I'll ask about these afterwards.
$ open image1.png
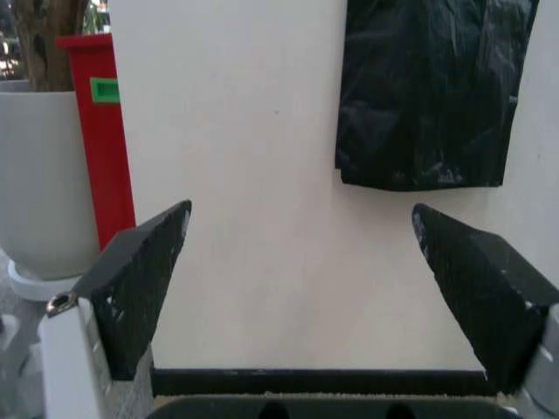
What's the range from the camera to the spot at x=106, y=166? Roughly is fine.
662 millimetres

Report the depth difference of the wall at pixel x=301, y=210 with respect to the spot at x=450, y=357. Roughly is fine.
-88 millimetres

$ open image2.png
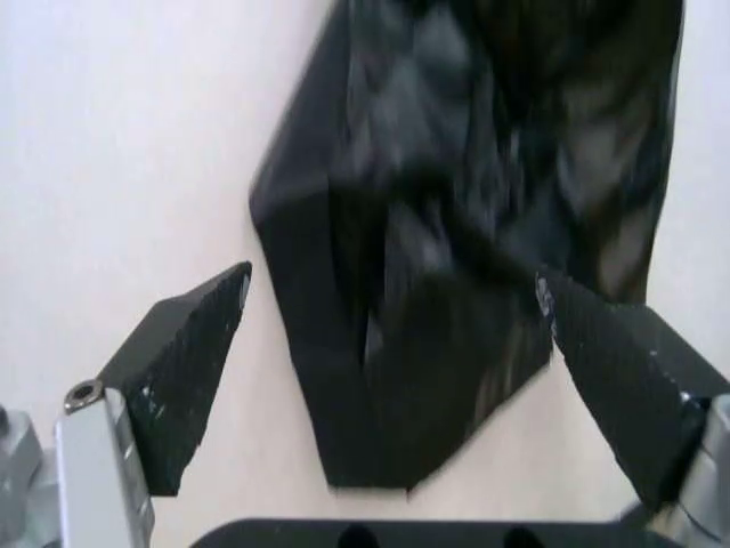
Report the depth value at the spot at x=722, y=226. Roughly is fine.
497 millimetres

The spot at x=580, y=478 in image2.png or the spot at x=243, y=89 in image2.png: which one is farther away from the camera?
The spot at x=580, y=478 in image2.png

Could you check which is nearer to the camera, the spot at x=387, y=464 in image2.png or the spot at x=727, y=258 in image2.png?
The spot at x=387, y=464 in image2.png

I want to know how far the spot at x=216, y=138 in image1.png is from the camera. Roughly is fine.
510 millimetres

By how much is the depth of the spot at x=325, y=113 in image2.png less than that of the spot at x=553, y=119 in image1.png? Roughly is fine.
214 millimetres

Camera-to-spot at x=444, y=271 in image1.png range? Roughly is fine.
102 millimetres

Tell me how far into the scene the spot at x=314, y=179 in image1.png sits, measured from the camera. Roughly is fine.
531 millimetres

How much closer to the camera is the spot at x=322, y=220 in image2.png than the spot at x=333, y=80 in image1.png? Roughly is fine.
195 millimetres

